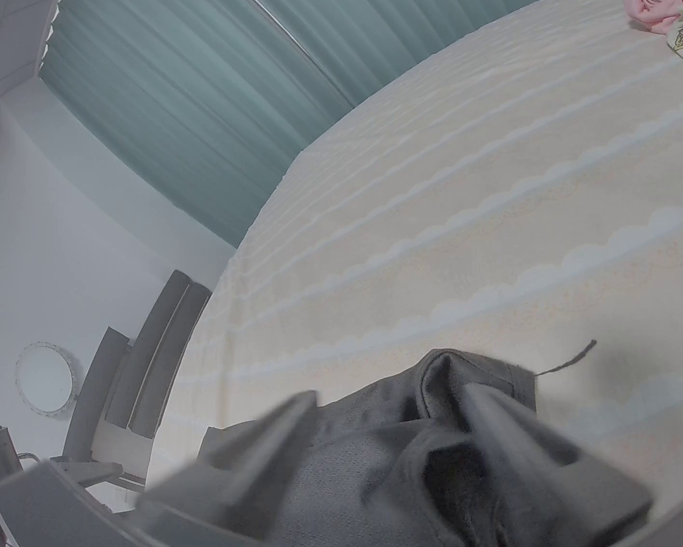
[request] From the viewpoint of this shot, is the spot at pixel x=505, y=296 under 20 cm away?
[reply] yep
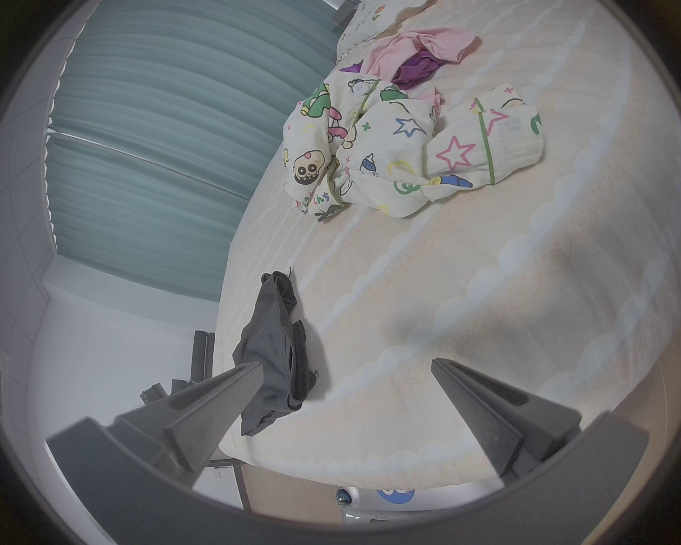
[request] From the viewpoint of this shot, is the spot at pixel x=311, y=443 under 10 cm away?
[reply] nope
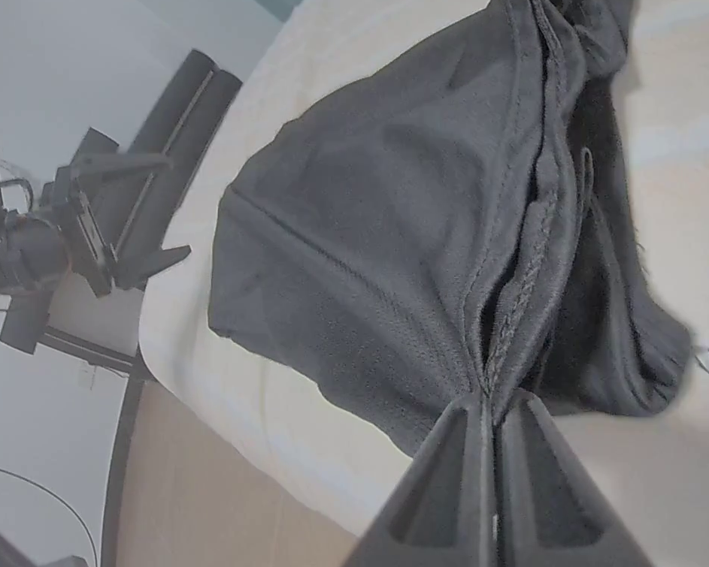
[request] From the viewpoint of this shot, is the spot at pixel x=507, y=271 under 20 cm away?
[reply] yep
